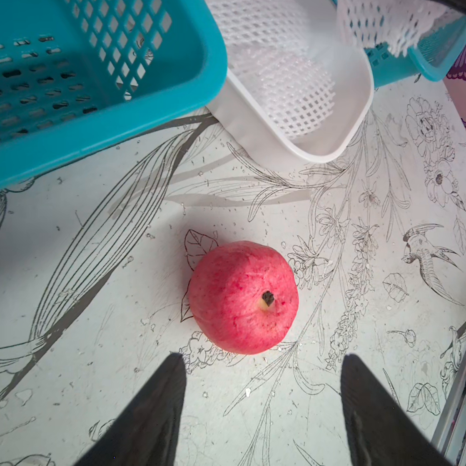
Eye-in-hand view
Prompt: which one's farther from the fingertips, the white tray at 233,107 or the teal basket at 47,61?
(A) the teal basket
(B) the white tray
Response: A

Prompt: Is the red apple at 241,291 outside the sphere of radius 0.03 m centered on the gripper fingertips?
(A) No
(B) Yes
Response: B

